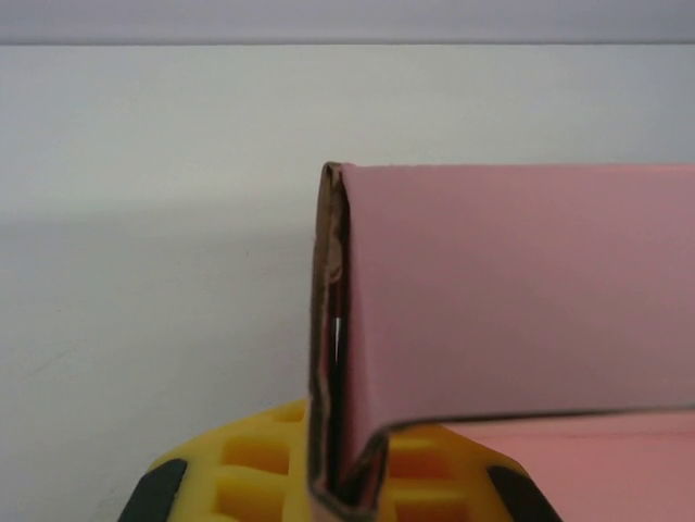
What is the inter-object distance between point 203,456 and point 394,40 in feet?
1.55

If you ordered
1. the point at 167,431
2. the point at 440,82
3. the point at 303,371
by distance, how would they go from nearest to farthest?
the point at 167,431, the point at 303,371, the point at 440,82

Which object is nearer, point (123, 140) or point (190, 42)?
point (123, 140)

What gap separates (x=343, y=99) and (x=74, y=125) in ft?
0.70

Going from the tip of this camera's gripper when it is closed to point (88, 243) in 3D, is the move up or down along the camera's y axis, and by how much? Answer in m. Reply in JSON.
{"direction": "up", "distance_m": 0.045}

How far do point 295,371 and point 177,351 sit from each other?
0.208 feet

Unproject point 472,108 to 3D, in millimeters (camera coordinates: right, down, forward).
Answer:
(119, -141, 391)

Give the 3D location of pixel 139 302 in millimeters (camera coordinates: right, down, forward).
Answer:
(-115, 23, 238)

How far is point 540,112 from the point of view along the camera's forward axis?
1.308 ft

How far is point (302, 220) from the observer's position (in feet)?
0.94

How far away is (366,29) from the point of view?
0.46 metres

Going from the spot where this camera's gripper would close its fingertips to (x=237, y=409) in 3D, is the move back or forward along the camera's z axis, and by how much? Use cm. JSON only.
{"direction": "forward", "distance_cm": 11.7}

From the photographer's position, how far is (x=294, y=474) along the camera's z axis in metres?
0.07

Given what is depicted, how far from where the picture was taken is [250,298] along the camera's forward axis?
0.812ft

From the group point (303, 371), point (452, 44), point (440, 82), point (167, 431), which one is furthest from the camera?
point (452, 44)

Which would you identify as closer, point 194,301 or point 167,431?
point 167,431

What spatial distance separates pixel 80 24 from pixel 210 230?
0.28 metres

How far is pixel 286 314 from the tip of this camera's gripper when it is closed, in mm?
155

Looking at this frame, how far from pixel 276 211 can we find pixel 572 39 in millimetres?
460

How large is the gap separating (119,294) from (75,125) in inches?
6.35

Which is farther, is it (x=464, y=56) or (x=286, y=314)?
(x=464, y=56)

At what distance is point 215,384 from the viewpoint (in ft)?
0.71

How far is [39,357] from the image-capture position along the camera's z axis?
214mm

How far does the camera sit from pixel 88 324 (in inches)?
8.93

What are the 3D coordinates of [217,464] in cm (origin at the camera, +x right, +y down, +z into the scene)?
(-1.9, 3.1, 6.4)

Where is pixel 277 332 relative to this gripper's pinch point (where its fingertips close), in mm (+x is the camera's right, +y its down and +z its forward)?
(-39, 5, 144)

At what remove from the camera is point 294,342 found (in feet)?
0.77
